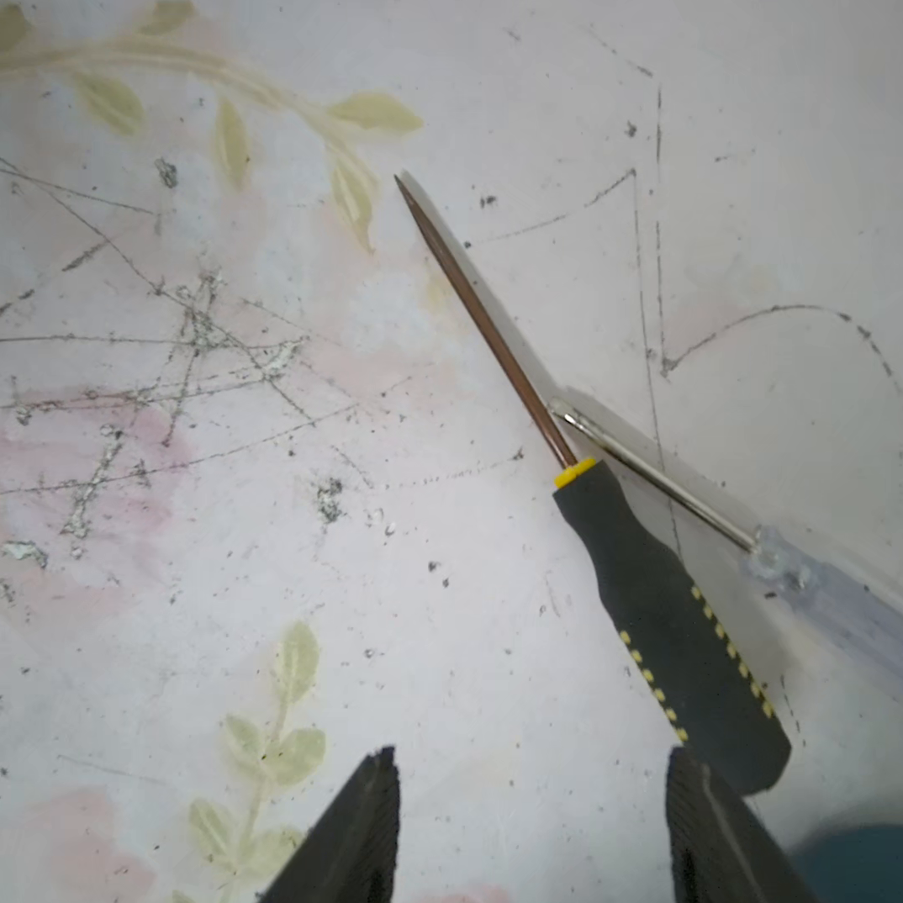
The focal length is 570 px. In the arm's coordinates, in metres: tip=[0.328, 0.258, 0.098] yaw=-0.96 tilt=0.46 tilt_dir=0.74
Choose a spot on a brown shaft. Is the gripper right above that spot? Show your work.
Brown shaft: pixel (426, 225)
Spot straight below the gripper: (547, 631)
Gap right in the picture ≈ -0.039 m
Gap up in the picture ≈ 0.118 m
Picture right, in the arm's axes = (cos(yaw), sin(yaw)) = (cos(-0.96), sin(-0.96)) = (0.574, -0.819)
Picture up, in the arm's axes = (-sin(yaw), cos(yaw)) = (0.819, 0.574)
Move = gap right × picture right + gap up × picture up = -0.039 × (0.574, -0.819) + 0.118 × (0.819, 0.574) = (0.074, 0.100) m
Target = tip + move = (0.328, 0.258) + (0.074, 0.100) = (0.402, 0.358) m
Length of the move = √(0.074² + 0.100²) = 0.124 m
Lined up (within 0.02 m)? 0.124 ≥ 0.02, so no
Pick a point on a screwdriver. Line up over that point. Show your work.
Screwdriver: pixel (700, 680)
Spot straight below the gripper: (547, 631)
Gap right in the picture ≈ 0.041 m
Gap up in the picture ≈ -0.003 m
Picture right, in the arm's axes = (cos(yaw), sin(yaw)) = (cos(-0.96), sin(-0.96)) = (0.574, -0.819)
Picture up, in the arm's axes = (-sin(yaw), cos(yaw)) = (0.819, 0.574)
Move = gap right × picture right + gap up × picture up = 0.041 × (0.574, -0.819) + (-0.003) × (0.819, 0.574) = (0.021, -0.035) m
Target = tip + move = (0.328, 0.258) + (0.021, -0.035) = (0.349, 0.223) m
Length of the move = √(0.021² + (-0.035)²) = 0.041 m
Lined up before the move (within 0.02 m)? 0.041 ≥ 0.02, so no
